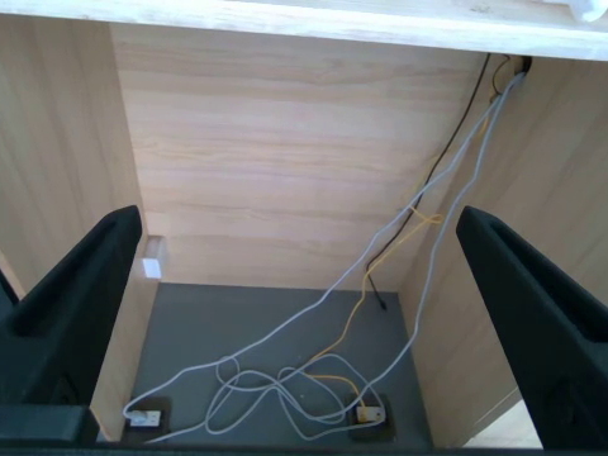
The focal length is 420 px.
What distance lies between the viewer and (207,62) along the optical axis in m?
0.813

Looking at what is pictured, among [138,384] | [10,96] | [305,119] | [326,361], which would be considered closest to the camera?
[10,96]

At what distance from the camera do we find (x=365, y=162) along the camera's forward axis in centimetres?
99.4

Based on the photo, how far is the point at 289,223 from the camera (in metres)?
1.111

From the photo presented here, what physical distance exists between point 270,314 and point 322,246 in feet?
0.805

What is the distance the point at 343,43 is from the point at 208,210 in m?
0.498

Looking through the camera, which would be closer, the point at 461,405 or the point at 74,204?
the point at 74,204

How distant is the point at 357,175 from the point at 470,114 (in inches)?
10.26

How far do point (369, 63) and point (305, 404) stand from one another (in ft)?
2.592

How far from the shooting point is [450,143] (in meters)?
0.965

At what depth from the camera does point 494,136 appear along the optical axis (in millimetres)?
893

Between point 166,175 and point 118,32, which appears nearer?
point 118,32

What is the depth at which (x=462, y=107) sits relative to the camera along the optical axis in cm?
91.3

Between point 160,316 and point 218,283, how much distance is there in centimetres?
18.9

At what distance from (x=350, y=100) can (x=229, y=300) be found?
25.69 inches

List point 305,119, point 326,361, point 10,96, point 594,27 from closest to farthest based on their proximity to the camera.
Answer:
point 594,27 < point 10,96 < point 305,119 < point 326,361

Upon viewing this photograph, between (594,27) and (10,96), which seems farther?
(10,96)

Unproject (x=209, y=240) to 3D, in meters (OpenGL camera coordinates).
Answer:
(-0.252, -0.036, -1.136)

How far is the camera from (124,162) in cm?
88.5

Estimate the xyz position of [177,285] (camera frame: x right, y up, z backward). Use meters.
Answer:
(-0.368, -0.171, -1.238)

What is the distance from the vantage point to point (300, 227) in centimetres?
112.5

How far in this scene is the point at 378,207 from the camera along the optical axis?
1089 mm

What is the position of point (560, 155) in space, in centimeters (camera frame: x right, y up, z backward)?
(39.8, 11.3, -71.9)
